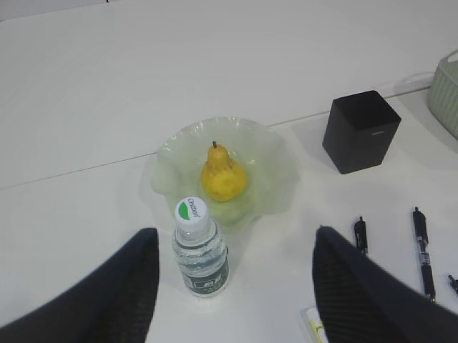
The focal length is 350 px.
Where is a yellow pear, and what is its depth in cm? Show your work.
Position in the image: (223, 176)
Opposite edges: (207, 161), (238, 194)
Apparent span = √((238 - 207)² + (194 - 161)²) = 45 px
Actual span ≈ 6.8 cm
Distance from the camera = focal length × actual span / apparent span = 350 × 6.8 / 45 = 52.9 cm
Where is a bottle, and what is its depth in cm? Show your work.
Position in the image: (199, 246)
Opposite edges: (175, 254), (223, 239)
Apparent span = √((223 - 175)² + (254 - 239)²) = 50 px
Actual span ≈ 5.3 cm
Distance from the camera = focal length × actual span / apparent span = 350 × 5.3 / 50 = 37.1 cm
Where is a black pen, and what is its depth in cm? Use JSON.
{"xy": [418, 218], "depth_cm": 51.2}
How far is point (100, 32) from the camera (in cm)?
89.7
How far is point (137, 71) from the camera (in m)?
0.788
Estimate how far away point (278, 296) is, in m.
0.457
